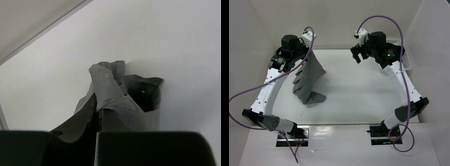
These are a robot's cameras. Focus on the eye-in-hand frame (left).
Looking at this photo, is the spot at (x=195, y=19) or the spot at (x=199, y=159) farther from where the picture was taken? -> The spot at (x=195, y=19)
Estimate, in the real 3D scene, the distance from the spot at (x=188, y=19) to the spot at (x=40, y=29). [millimetres] -> About 454 mm
Report the depth value at the spot at (x=34, y=121). [millimetres] -> About 561 mm
Please tell me the depth of the spot at (x=188, y=19) as seen from the camera. [millimetres] -> About 508 mm
What's the camera's distance to the spot at (x=19, y=67) in millimetres? -> About 613 mm
The spot at (x=40, y=29) vs the spot at (x=159, y=18), which is nearer the lens? -> The spot at (x=159, y=18)
